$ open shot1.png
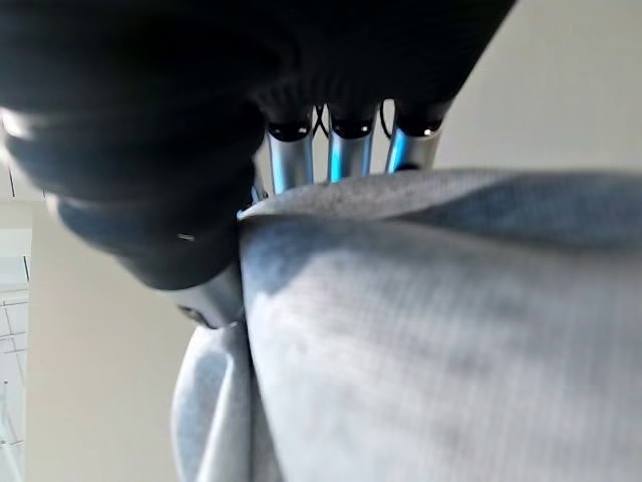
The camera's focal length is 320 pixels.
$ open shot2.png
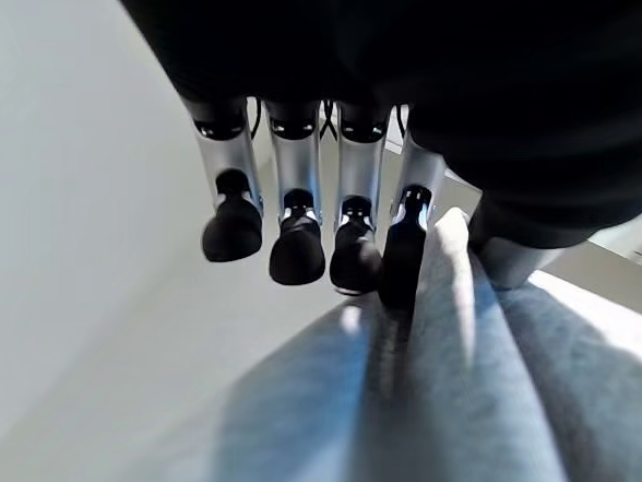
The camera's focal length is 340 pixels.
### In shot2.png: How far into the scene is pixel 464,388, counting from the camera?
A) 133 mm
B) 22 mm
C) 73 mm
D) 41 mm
C

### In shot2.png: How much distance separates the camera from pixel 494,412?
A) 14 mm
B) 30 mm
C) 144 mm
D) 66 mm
D

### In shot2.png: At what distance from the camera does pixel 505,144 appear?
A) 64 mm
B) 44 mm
A

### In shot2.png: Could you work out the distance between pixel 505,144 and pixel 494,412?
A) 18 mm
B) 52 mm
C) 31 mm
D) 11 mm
B

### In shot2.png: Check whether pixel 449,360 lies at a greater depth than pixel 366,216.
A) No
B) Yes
A

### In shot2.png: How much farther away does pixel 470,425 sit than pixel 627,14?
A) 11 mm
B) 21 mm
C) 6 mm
B

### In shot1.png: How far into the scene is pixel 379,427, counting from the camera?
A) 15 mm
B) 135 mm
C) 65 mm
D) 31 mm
C

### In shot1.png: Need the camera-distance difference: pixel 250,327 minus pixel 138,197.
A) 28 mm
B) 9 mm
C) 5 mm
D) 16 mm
A

